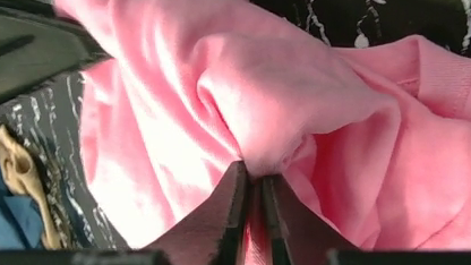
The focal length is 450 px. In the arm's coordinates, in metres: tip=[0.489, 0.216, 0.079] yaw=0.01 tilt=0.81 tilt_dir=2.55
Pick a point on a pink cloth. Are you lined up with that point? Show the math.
Pink cloth: pixel (404, 139)
Spot straight below the gripper: (355, 109)
Error right in the picture ≈ 0.034 m
Error up in the picture ≈ 0.008 m (as if seen from straight overhead; perspective puts the point's pixel below the landing spot)
Picture right, in the arm's axes = (cos(yaw), sin(yaw)) = (cos(0.01), sin(0.01)) = (1.000, 0.010)
Picture up, in the arm's axes = (-sin(yaw), cos(yaw)) = (-0.010, 1.000)
Move = error right * picture right + error up * picture up = 0.034 * (1.000, 0.010) + 0.008 * (-0.010, 1.000) = (0.034, 0.008) m
Goal = tip + move = (0.489, 0.216) + (0.034, 0.008) = (0.523, 0.224) m
Length of the move = sqrt(0.034^2 + 0.008^2) = 0.035 m
Lined up (within 0.02 m)? 0.035 >= 0.02, so no
